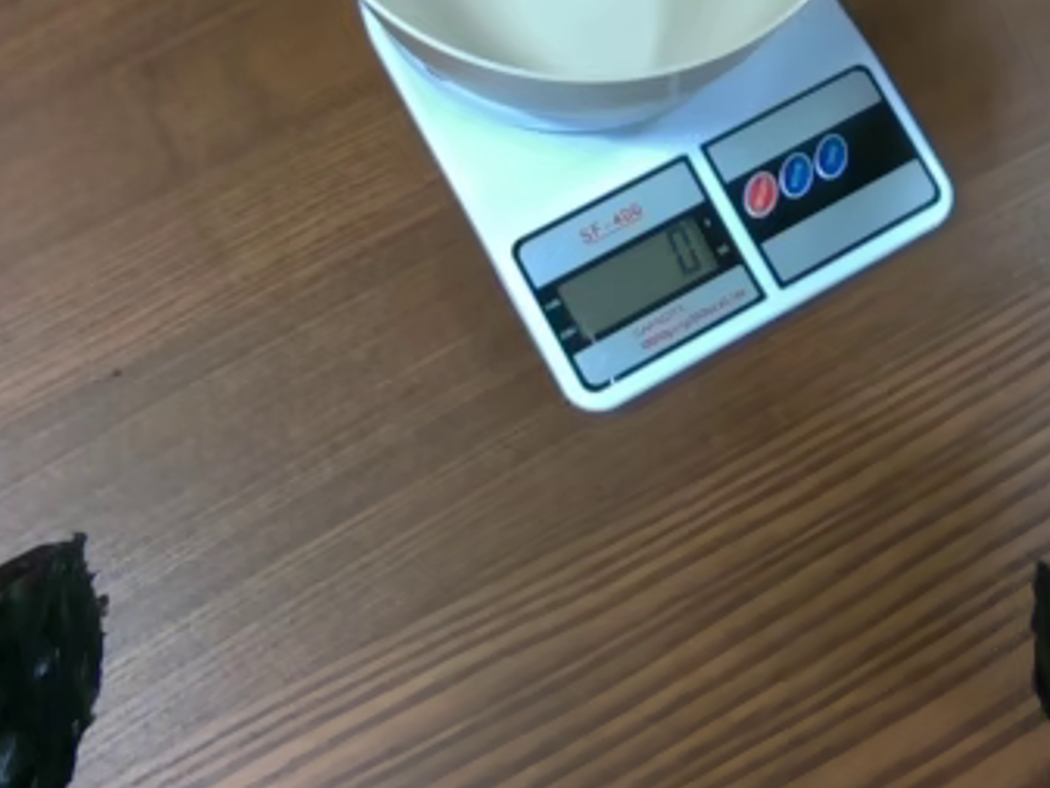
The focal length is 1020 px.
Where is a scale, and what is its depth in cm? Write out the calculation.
Pixel: (668, 228)
Endpoints: (472, 222), (848, 20)
Size in pixels = √((848 - 472)² + (222 - 20)²) = 427 px
True size ≈ 14.9 cm
Depth = focal length · true size / size in pixels = 1020 · 14.9 / 427 = 35.6 cm
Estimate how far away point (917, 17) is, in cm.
38.4
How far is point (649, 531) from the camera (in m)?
0.328
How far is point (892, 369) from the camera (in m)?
0.346
